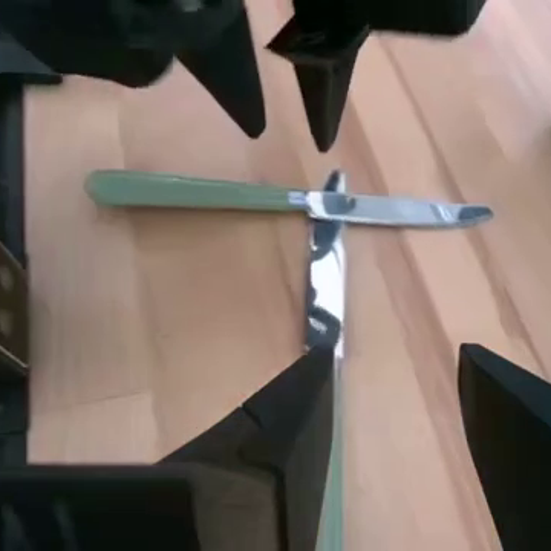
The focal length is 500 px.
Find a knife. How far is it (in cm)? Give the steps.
Position in the image: (283, 199)
Endpoints: (86, 186), (492, 216)
Span in the image = sqrt((492 - 86)^2 + (216 - 186)^2) = 407 px
True span ≈ 21.5 cm
Distance = focal length * true span / span in the image = 500 * 21.5 / 407 = 26.4 cm
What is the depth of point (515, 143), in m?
0.327
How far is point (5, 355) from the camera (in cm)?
16.8
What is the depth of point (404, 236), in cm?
26.5
